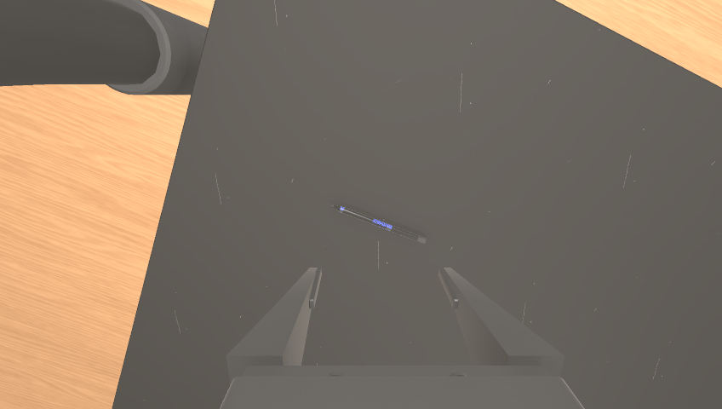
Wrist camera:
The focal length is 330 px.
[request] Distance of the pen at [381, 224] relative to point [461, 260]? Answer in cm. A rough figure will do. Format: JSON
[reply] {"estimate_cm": 11}
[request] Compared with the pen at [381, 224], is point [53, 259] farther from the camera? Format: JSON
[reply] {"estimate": true}
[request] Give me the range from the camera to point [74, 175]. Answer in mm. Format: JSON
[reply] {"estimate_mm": 1024}
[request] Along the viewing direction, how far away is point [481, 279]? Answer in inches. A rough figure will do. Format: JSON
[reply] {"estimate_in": 16}
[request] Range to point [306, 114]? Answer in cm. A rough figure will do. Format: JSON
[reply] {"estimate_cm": 35}
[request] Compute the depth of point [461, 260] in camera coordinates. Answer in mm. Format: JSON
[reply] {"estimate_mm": 397}
